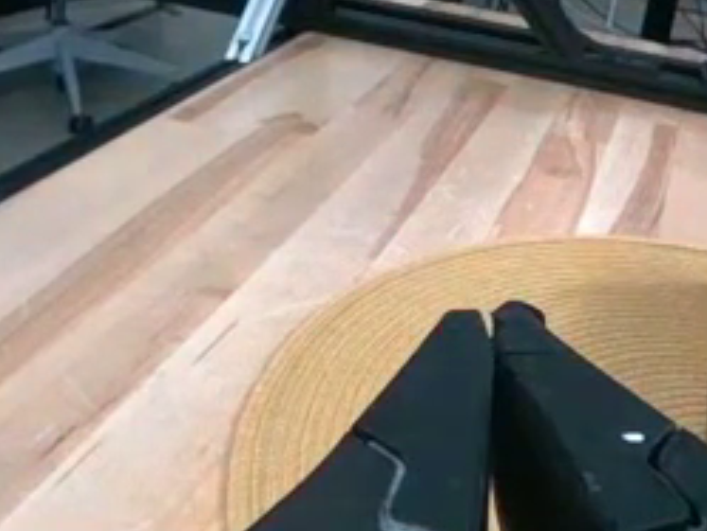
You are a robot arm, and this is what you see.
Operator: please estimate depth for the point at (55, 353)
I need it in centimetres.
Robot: 37.2 centimetres
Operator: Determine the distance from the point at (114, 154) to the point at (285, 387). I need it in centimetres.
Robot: 23.6 centimetres
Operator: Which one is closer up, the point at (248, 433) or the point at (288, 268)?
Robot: the point at (248, 433)
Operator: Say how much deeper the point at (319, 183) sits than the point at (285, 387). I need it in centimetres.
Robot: 16.5 centimetres
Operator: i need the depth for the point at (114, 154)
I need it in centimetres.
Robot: 54.1 centimetres
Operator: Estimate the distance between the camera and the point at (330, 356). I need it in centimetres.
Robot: 38.6 centimetres
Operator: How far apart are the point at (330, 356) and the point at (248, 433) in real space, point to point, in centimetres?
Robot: 5.8 centimetres
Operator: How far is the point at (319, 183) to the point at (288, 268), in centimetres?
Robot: 10.0 centimetres
